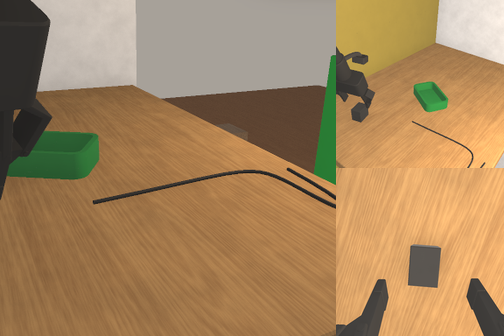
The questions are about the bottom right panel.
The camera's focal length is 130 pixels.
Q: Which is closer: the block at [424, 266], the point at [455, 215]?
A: block at [424, 266]
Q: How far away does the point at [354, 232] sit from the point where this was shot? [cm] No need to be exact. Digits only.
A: 21
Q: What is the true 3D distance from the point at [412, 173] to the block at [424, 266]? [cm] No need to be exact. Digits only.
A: 14
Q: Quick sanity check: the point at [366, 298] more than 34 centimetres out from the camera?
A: No.
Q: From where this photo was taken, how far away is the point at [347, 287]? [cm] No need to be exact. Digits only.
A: 22
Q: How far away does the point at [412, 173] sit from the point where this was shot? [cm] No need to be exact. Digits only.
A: 20
